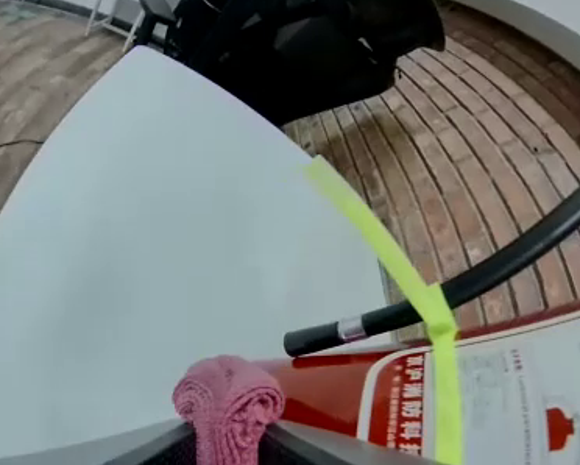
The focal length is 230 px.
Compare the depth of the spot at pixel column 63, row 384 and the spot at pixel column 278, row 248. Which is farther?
the spot at pixel column 278, row 248
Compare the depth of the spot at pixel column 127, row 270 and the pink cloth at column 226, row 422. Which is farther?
the spot at pixel column 127, row 270
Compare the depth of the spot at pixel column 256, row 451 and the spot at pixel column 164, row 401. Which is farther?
the spot at pixel column 164, row 401
